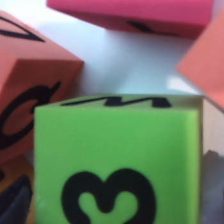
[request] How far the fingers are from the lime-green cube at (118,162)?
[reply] 14 millimetres
